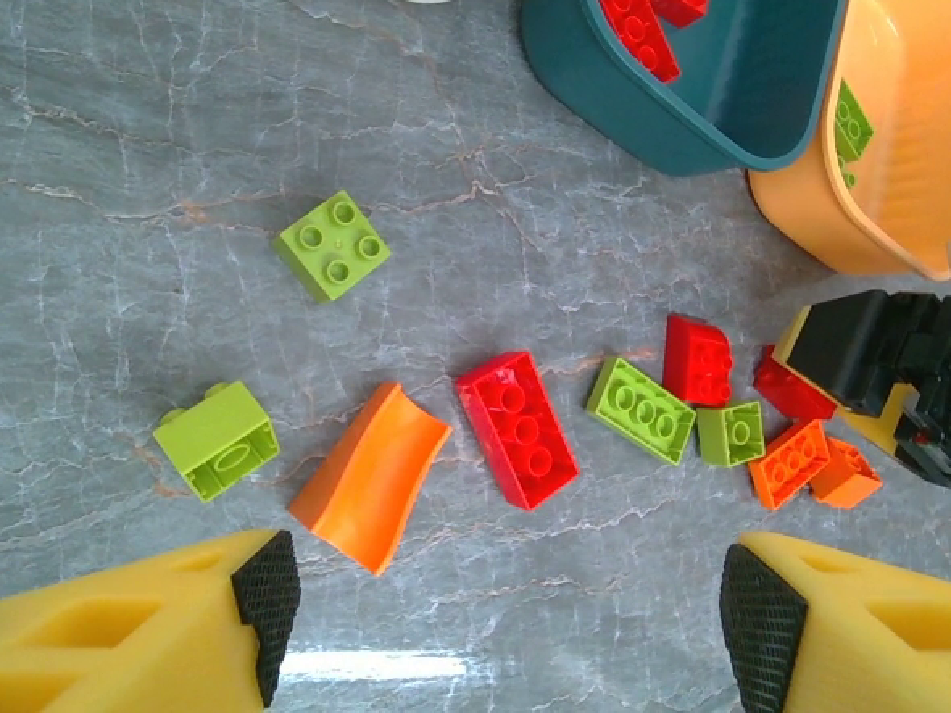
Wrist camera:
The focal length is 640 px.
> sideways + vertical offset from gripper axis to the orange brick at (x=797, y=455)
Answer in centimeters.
It's 17.8 cm right and 17.0 cm down in the gripper's frame.
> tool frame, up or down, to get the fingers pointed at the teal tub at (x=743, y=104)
For pointing at the teal tub at (x=743, y=104), the required vertical shift in the gripper's own frame is up.
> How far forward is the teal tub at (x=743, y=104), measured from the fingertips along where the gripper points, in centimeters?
32.3 cm along the approach axis.
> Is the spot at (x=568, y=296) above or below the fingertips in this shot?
The spot at (x=568, y=296) appears above the fingertips in the shot.
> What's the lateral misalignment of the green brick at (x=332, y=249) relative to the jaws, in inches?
Just about 2.7 in left.
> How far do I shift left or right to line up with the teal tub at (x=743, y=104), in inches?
Something like 5.4 in right.
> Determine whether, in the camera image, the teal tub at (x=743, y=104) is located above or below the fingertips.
In the camera image, the teal tub at (x=743, y=104) is above the fingertips.
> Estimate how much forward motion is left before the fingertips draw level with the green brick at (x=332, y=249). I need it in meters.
Approximately 0.161 m.
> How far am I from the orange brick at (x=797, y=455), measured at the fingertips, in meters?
Distance is 0.352 m.
